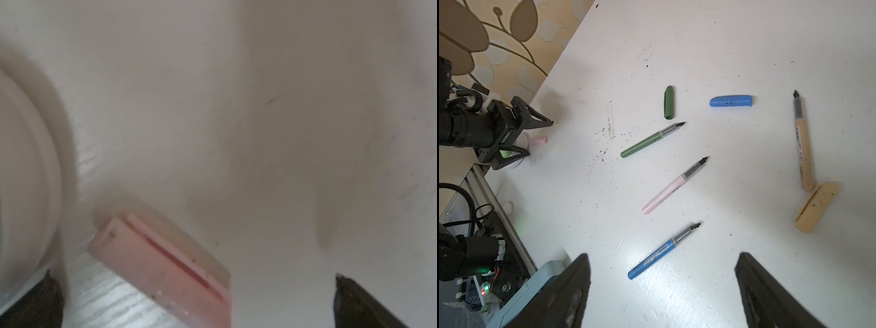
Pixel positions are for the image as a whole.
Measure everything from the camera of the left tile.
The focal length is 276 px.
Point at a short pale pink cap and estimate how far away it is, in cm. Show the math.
Location: (164, 271)
Edges: (102, 226), (230, 324)
Span in the image = sqrt((230 - 102)^2 + (324 - 226)^2) = 161 px
True span: about 5.8 cm
Depth = focal length * true span / span in the image = 276 * 5.8 / 161 = 9.9 cm
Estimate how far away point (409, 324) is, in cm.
12.2
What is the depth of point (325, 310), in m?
0.114
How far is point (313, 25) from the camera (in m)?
0.095
